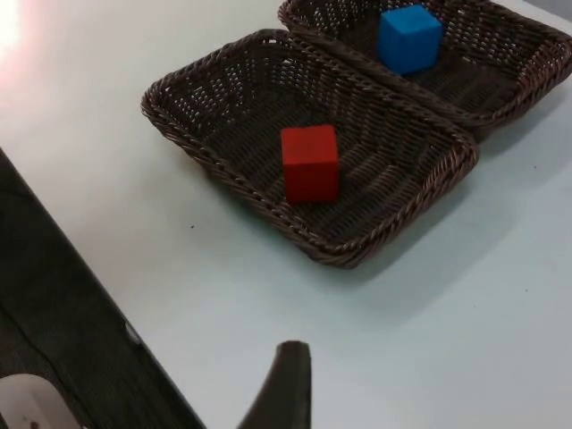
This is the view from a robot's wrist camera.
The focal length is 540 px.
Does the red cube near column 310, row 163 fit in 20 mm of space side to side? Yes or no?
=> no
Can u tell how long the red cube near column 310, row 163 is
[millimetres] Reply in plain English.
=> The longest measurement of the red cube near column 310, row 163 is around 68 mm.
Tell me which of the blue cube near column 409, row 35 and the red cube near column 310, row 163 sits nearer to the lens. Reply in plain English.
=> In the depth comparison of the blue cube near column 409, row 35 and the red cube near column 310, row 163, the closer one is the red cube.
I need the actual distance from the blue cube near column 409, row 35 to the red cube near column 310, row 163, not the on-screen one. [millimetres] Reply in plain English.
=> Straight-line distance, the blue cube near column 409, row 35 to the red cube near column 310, row 163: 216 mm.
